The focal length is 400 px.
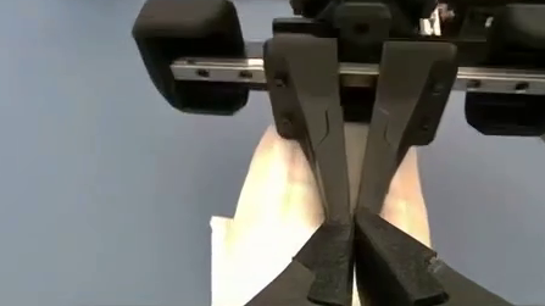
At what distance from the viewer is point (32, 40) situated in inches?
15.19

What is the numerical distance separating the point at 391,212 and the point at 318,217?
0.084ft

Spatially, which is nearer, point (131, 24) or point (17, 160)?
point (17, 160)

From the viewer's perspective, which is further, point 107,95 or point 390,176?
point 107,95

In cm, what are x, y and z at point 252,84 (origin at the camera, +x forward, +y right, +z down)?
(18.4, -0.8, -3.1)

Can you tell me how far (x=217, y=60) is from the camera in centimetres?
17.5

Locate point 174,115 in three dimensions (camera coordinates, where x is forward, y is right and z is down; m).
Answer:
(0.306, -0.072, -0.028)

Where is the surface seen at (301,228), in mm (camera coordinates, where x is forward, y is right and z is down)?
(138, 11, 27)

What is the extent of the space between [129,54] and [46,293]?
25.0 centimetres

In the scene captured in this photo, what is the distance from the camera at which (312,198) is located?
0.469ft

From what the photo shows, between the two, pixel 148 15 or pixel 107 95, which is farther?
pixel 107 95

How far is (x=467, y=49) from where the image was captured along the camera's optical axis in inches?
6.66

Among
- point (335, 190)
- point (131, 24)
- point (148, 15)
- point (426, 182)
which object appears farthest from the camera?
point (131, 24)

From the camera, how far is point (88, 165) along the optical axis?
25.6 cm

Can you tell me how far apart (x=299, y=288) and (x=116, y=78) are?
0.322m

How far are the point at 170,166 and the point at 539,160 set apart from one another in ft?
0.886

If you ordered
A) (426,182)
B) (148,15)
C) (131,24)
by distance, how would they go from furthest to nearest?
1. (131,24)
2. (426,182)
3. (148,15)

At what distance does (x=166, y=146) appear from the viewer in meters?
0.274

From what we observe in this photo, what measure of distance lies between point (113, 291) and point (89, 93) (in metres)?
0.190

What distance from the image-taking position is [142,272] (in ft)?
0.638

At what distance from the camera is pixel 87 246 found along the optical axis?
0.206m

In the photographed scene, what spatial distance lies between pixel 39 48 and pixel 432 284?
408 mm

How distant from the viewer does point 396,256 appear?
0.237 feet
